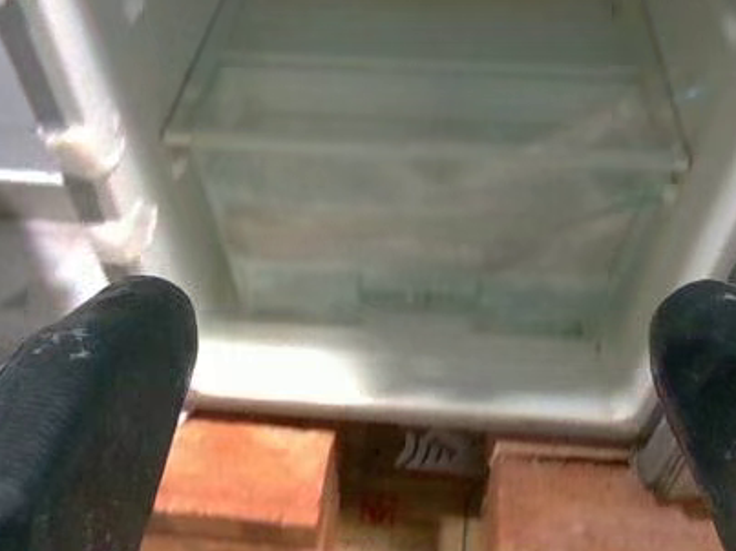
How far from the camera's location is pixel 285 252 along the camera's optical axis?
25.00 inches

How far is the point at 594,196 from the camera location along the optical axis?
21.68 inches

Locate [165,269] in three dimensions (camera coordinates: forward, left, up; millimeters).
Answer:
(562, 154, 5)

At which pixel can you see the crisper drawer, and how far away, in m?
(420, 208), 0.581 m

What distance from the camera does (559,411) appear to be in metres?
0.637

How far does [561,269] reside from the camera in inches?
24.40

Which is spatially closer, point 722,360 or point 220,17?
point 722,360

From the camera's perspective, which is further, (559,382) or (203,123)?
(559,382)

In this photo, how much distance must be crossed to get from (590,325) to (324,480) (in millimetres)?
281

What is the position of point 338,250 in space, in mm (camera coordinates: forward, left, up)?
(628, 24, 22)

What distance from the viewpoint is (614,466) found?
25.64 inches

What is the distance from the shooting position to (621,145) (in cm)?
53.0

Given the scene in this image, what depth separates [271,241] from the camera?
0.626 m

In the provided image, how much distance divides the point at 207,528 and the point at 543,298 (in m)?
0.366

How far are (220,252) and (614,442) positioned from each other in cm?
38.8

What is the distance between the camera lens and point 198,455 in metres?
0.669

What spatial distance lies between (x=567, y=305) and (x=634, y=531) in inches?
7.95

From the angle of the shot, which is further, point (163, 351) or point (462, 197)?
point (462, 197)
